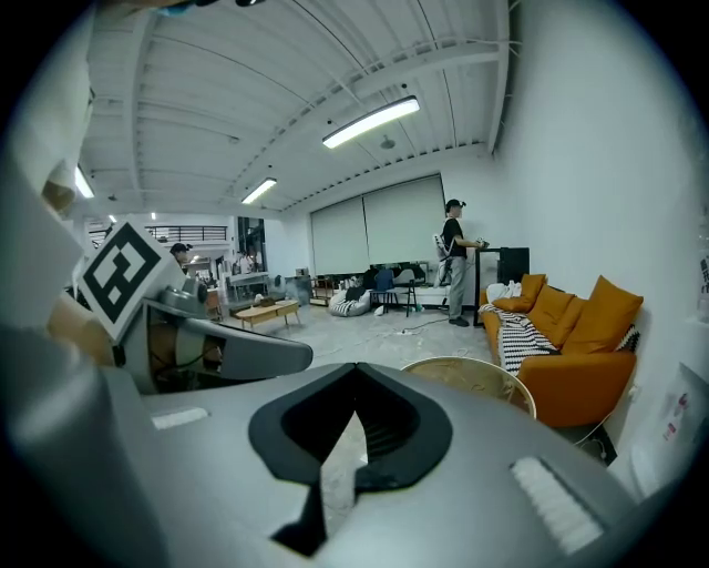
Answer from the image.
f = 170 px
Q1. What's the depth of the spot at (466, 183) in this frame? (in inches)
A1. Estimated at 88.1 inches.

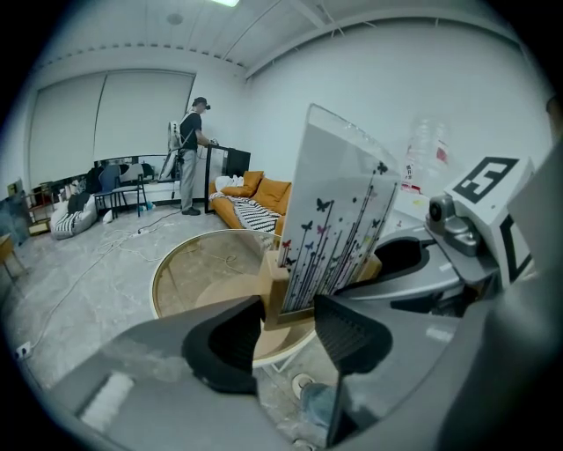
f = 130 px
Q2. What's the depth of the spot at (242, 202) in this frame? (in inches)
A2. Estimated at 55.9 inches.

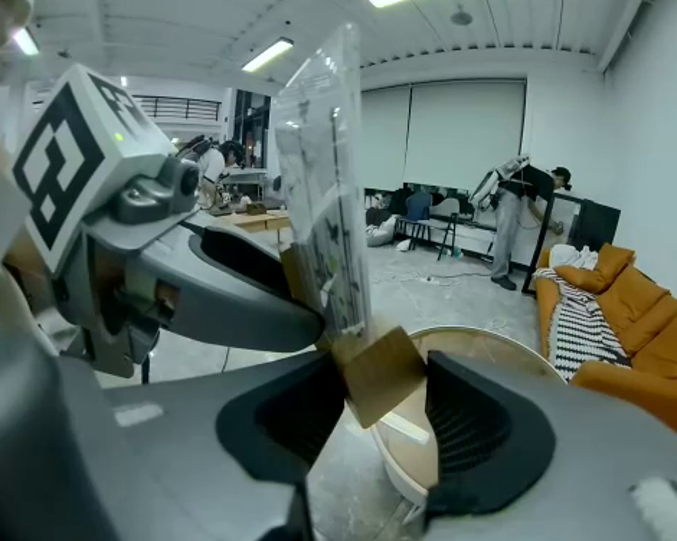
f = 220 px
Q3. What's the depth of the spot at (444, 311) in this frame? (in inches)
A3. Estimated at 59.9 inches.

